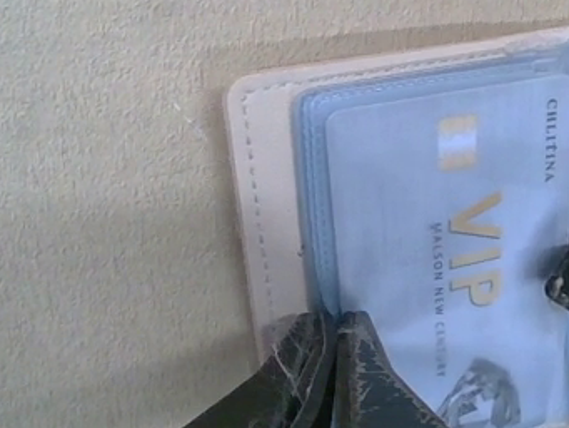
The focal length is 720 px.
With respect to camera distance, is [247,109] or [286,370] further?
[247,109]

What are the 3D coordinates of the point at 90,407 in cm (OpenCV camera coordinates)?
(-3.9, 4.0, 15.3)

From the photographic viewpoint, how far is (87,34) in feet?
0.432

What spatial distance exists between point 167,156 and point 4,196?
30 millimetres

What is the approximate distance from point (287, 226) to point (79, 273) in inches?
1.63

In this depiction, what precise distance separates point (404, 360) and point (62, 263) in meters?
0.074

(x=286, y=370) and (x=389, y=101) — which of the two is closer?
(x=286, y=370)

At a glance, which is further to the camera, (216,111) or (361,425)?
(216,111)

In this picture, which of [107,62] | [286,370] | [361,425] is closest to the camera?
[361,425]

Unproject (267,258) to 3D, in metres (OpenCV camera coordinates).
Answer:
(-0.003, 0.009, 0.151)

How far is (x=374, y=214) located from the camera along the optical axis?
0.149 m

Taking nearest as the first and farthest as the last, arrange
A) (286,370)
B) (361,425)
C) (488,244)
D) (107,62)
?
(361,425) → (286,370) → (107,62) → (488,244)

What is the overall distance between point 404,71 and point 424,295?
49 mm

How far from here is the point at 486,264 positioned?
157mm

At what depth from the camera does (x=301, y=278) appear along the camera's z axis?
0.153 meters

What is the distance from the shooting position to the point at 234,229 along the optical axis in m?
0.148

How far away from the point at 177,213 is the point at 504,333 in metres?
0.079

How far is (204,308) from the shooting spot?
0.499ft

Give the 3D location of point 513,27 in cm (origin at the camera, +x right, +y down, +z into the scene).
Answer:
(4.9, -4.0, 14.8)

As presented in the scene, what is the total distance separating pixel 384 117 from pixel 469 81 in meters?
0.020

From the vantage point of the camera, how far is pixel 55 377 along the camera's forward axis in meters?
0.150

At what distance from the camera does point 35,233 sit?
0.460 feet

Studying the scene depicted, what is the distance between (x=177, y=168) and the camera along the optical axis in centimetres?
14.2
